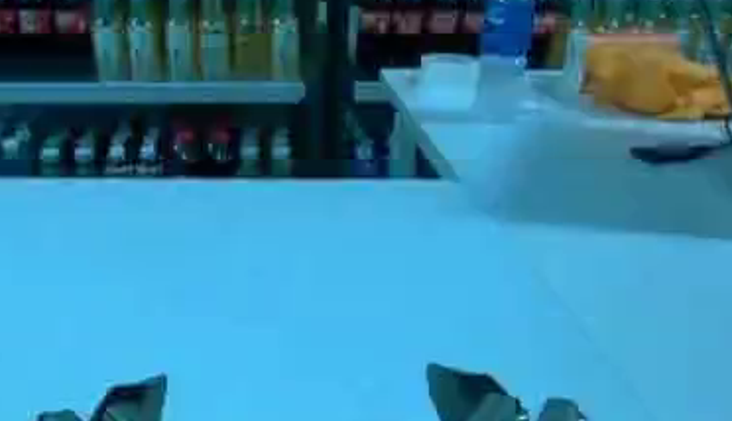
Prompt: Is it the spot at [492, 290] or the spot at [130, 364] that's farther from the camera?
Response: The spot at [492, 290]

Prompt: From where the camera sits, does the spot at [492, 120] lie nearer than the spot at [176, 341]?
Response: Nope

Prompt: What is the depth value of the spot at [46, 307]?
Response: ~37.5 cm

Prompt: I need to know if the spot at [113, 284] is closer than 23 cm to the camera.
Response: Nope

Prompt: depth of the spot at [233, 321]
Response: ~37.9 cm

Prompt: Tell me the distance between the spot at [492, 290] and the spot at [46, 307].
Response: ~28.4 cm

